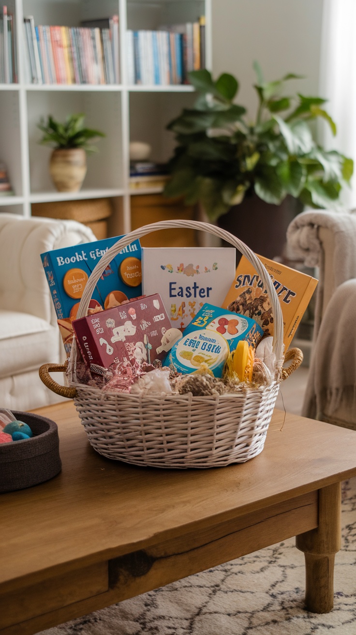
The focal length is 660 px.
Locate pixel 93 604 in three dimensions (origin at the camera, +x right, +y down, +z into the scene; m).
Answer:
(-0.10, 0.35, 0.81)

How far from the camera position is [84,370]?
1.02 meters

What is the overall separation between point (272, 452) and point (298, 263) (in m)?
2.03

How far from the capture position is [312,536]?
109 centimetres

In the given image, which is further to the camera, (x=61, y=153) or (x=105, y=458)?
(x=61, y=153)

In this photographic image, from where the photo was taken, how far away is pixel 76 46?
2.90m

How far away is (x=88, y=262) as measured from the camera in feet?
3.75

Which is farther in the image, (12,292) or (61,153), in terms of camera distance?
(61,153)

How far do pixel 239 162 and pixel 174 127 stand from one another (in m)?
0.38

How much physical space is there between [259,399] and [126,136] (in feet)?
7.72

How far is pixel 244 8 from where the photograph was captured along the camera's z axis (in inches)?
137

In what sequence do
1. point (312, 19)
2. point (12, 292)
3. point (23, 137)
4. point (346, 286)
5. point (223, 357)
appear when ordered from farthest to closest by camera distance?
1. point (312, 19)
2. point (23, 137)
3. point (12, 292)
4. point (346, 286)
5. point (223, 357)

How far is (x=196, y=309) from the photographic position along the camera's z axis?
3.83 feet

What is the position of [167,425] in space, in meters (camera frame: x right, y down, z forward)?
(-0.02, 0.15, 0.93)

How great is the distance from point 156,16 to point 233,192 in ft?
3.91

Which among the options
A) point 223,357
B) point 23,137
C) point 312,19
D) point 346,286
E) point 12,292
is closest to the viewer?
point 223,357

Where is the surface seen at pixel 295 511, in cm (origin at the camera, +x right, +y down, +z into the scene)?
(18, 30, 101)

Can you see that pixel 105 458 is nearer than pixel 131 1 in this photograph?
Yes

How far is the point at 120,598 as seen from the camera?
2.74 feet

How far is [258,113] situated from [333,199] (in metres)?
0.55

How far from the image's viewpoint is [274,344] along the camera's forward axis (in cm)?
102

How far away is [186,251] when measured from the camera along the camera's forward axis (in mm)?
1166

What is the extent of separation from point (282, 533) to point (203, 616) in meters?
0.27
